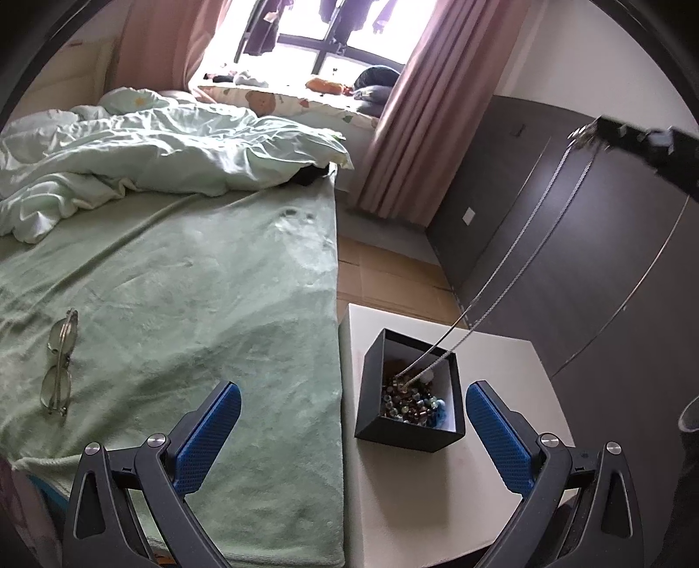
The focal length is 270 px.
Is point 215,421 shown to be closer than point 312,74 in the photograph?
Yes

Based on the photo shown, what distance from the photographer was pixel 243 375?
0.867ft

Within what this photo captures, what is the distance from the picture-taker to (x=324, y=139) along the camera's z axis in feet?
2.327

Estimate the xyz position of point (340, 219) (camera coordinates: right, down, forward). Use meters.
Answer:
(-0.067, -0.522, 1.603)

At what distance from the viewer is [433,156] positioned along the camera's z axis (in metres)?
1.442

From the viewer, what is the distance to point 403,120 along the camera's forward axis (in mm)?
1258

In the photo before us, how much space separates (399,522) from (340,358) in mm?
221

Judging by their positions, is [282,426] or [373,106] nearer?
[282,426]

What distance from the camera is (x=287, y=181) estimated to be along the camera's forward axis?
62.5 centimetres

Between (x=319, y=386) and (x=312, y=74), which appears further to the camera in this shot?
(x=312, y=74)

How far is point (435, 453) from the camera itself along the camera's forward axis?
269 mm

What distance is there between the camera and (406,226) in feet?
6.074

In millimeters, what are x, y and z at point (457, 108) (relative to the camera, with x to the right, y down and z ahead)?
(633, -1171, 1208)

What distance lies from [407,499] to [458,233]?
1.505 metres

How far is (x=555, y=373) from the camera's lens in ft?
2.290

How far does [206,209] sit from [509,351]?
2.177ft

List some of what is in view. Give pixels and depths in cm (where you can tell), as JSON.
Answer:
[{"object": "chain", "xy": [507, 254]}, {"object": "table", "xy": [503, 494], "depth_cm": 24.0}, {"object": "beads", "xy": [411, 402], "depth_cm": 28.4}, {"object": "box", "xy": [411, 431], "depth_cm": 23.2}]

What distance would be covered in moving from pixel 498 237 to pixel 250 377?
1247 millimetres
